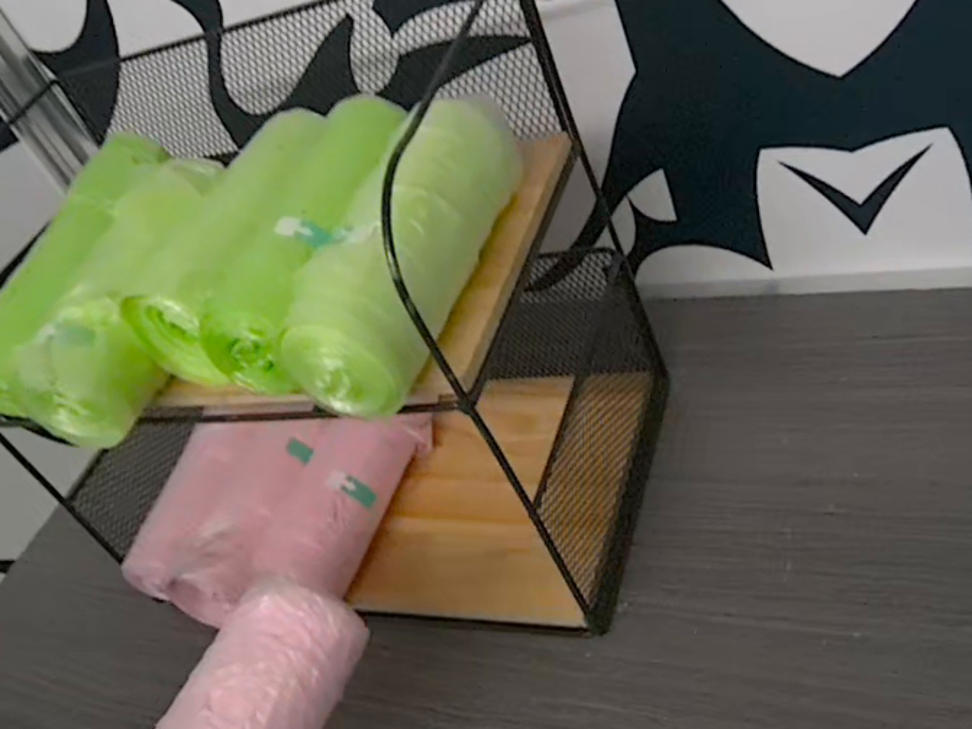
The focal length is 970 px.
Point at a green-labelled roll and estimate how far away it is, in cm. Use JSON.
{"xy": [251, 297], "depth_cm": 38.1}
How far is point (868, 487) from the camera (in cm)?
47.8
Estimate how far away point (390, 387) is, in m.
0.356
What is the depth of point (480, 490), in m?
0.550
